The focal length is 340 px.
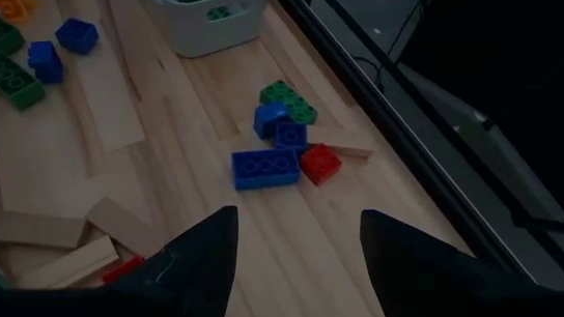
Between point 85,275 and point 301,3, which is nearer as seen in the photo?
point 85,275

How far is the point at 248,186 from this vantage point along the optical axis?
1.086ft

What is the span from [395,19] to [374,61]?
0.435 meters

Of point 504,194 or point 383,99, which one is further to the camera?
point 504,194

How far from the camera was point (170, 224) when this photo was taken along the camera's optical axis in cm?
30.6

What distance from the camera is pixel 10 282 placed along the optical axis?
10.14 inches

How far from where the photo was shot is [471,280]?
2.48 inches

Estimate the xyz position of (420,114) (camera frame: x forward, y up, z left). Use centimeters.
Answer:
(164.9, 21.3, -66.7)

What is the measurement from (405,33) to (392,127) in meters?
1.453

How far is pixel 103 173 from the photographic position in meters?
0.321

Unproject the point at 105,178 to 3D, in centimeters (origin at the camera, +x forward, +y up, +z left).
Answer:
(31.8, -1.9, 17.1)

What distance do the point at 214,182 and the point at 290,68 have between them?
0.633 feet

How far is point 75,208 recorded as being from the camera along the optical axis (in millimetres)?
298

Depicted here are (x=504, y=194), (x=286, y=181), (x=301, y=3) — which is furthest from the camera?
(x=504, y=194)

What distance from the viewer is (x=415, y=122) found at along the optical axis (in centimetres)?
161.2

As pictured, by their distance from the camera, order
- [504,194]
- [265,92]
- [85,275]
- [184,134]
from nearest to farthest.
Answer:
[85,275] → [184,134] → [265,92] → [504,194]

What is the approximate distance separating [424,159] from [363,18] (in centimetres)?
184.5

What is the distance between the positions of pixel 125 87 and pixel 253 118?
0.494 feet

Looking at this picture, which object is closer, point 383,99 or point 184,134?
point 184,134

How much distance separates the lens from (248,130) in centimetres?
37.8

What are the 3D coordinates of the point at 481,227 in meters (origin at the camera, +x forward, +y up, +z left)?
(0.344, -0.070, -0.202)

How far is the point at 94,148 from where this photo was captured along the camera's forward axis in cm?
33.3

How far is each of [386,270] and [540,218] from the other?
1.724 metres
